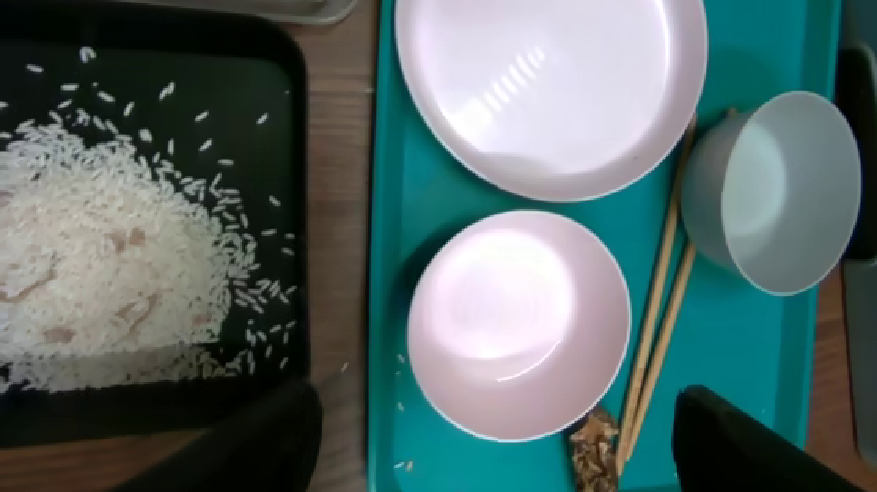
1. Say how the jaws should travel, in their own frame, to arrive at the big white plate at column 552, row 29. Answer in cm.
3.1 cm to the right, then 4.4 cm up, then 24.8 cm forward.
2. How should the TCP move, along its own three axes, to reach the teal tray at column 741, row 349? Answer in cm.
16.9 cm to the right, then 16.3 cm down, then 21.1 cm forward.
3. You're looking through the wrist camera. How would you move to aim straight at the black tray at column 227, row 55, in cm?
13.8 cm to the left, then 3.6 cm up.
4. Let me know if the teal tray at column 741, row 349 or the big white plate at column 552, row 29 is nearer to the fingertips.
The big white plate.
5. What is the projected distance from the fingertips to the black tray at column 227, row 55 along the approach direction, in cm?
19.6 cm.
